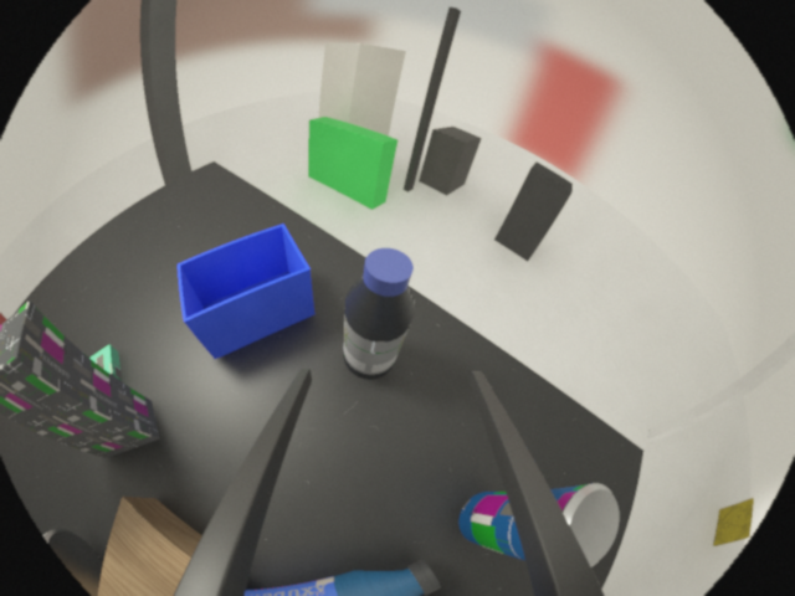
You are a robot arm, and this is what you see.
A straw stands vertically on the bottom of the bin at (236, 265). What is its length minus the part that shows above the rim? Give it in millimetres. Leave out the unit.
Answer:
69
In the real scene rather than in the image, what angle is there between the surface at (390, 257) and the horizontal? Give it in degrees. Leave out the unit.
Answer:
0
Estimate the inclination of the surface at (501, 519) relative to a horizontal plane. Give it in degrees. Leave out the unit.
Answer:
90
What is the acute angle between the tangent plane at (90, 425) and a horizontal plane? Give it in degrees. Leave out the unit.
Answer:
90
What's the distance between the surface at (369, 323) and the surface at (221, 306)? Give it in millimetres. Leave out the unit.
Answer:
127
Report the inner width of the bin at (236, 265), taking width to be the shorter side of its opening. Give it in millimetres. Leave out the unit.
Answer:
69
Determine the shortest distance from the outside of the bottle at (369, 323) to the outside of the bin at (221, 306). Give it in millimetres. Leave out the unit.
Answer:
50
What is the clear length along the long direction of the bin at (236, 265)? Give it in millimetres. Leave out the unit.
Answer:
116
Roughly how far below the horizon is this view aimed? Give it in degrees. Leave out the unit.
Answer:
51
